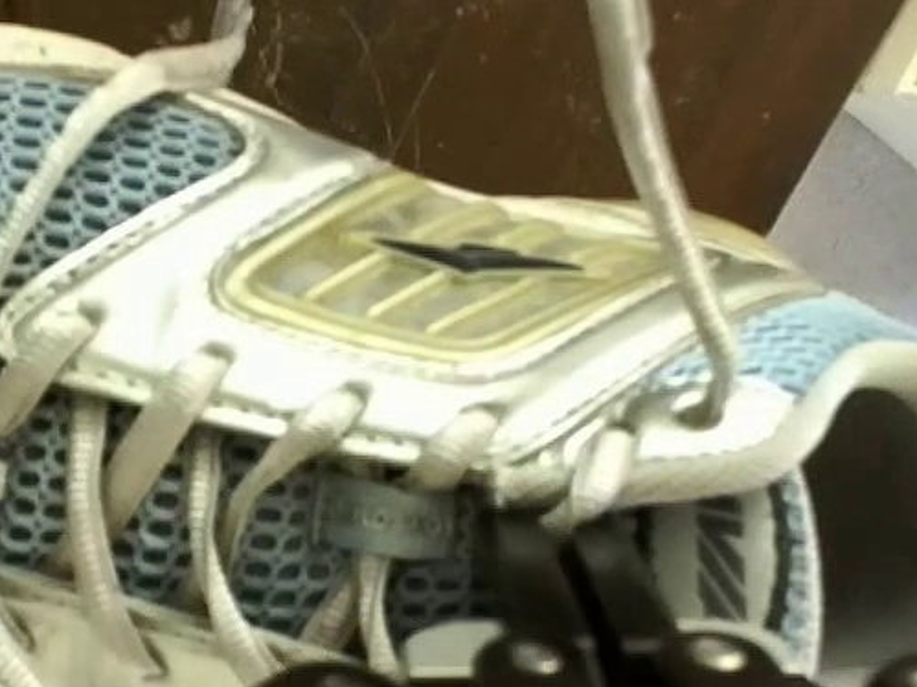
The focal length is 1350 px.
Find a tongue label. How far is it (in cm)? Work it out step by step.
Location: (375, 520)
Endpoints: (317, 509), (456, 529)
Apparent size = sqrt((456 - 317)^2 + (529 - 509)^2) = 140 px
True size: about 1.8 cm
Distance = focal length * true size / apparent size = 1350 * 1.8 / 140 = 17.4 cm
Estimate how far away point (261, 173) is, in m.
0.191
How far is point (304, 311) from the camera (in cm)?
18.0
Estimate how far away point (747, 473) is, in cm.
16.1
